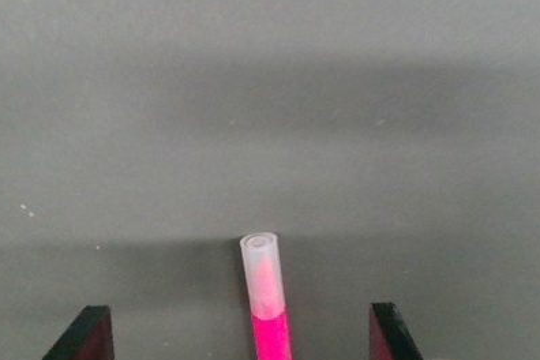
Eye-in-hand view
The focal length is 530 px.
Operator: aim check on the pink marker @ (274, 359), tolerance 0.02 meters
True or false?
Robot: false
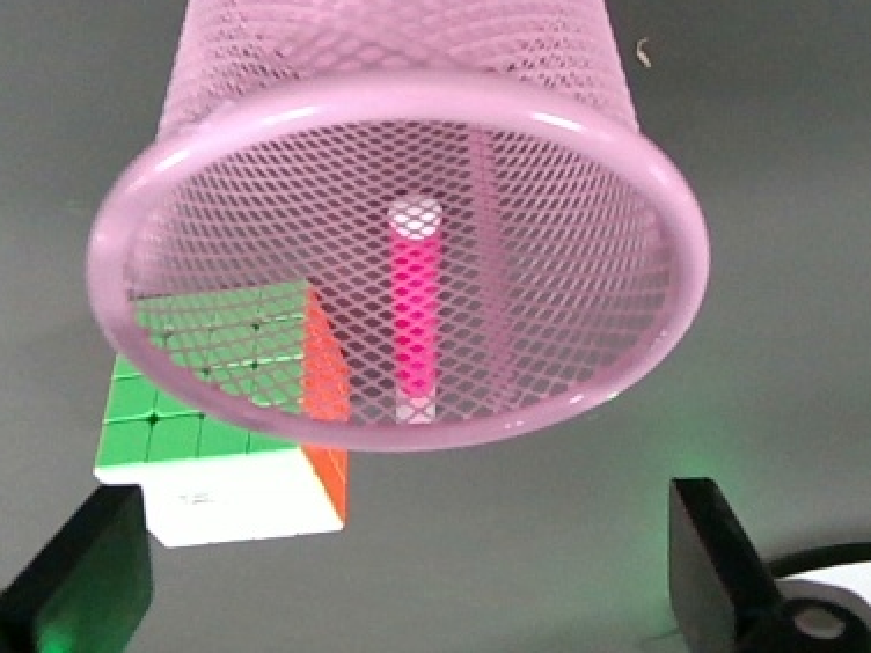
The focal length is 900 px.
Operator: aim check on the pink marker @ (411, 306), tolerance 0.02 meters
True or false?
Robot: false
